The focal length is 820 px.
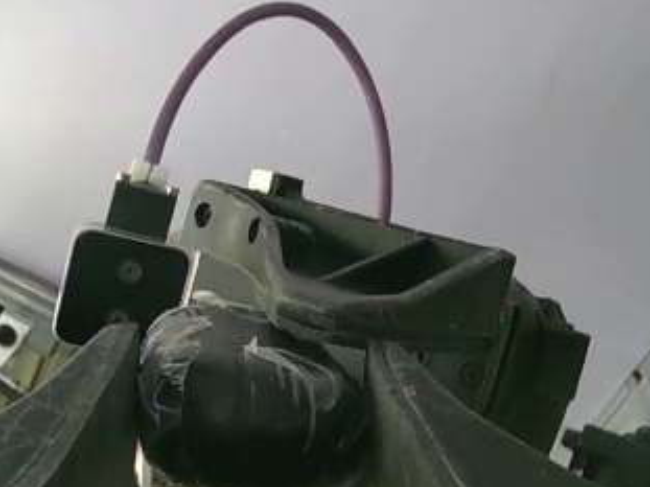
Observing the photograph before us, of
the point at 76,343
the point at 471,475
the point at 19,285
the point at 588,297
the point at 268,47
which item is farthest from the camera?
the point at 19,285

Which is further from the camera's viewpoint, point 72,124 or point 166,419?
point 72,124

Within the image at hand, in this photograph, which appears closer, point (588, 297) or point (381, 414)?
point (381, 414)

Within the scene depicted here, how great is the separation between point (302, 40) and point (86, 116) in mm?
222

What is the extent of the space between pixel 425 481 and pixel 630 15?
2.184 feet

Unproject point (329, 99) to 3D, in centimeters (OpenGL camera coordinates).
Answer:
(0.3, 12.9, -73.8)

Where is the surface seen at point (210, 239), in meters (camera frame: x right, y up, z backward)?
(-0.035, 0.001, -0.245)

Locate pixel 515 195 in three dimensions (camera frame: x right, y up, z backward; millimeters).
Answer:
(169, 43, -749)

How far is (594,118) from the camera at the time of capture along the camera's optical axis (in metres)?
0.714

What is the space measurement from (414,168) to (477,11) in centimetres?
14.5

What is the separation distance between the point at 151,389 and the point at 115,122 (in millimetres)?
688

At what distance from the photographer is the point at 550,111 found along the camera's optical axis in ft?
2.353

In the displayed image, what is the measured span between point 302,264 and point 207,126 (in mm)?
567

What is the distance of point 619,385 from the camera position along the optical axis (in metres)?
0.809

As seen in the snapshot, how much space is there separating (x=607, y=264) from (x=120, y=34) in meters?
0.491

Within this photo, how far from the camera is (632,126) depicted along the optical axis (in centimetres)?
71.2

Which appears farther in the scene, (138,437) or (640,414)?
(640,414)

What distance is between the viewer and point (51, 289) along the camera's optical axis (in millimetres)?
839

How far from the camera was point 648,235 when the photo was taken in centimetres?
74.5

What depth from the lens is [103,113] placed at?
2.535ft

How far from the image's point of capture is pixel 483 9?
69.3cm

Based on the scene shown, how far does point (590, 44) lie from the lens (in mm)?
693

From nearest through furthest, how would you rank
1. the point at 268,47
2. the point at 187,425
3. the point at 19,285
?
the point at 187,425, the point at 268,47, the point at 19,285
